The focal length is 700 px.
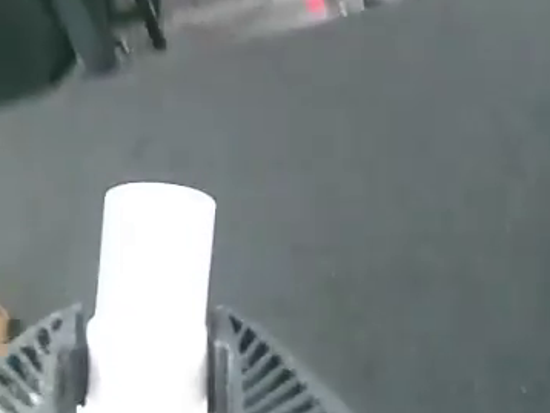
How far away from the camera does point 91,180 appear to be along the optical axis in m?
0.430

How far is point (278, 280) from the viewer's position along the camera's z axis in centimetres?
37.7

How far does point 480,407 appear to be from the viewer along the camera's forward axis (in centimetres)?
33.5

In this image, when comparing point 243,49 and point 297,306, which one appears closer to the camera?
point 297,306

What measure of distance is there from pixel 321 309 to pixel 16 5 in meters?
0.494

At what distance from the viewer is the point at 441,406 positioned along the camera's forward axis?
0.337 meters

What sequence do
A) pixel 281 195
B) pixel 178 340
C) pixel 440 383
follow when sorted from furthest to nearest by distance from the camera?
pixel 281 195 → pixel 440 383 → pixel 178 340

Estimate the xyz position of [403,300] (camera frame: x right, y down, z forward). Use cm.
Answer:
(6.4, 4.7, 36.2)

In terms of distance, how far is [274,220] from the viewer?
394 millimetres

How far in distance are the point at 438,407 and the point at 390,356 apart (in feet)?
0.101

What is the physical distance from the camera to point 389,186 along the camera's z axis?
390mm

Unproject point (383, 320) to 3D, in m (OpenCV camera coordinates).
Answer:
(0.054, 0.057, 0.359)

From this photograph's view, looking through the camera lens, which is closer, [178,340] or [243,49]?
[178,340]

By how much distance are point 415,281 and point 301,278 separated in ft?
0.187

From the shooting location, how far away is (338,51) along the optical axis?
433 millimetres

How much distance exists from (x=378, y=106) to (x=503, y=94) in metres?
0.065

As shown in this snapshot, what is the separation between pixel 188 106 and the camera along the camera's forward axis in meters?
0.438

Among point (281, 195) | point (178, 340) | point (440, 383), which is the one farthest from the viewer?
point (281, 195)

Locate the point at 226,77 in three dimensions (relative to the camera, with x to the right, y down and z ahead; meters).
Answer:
(-0.031, -0.082, 0.441)

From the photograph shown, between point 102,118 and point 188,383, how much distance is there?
13.92 inches

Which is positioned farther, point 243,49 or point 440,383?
point 243,49

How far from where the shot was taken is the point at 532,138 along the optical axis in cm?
38.6

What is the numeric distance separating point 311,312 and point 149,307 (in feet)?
0.849
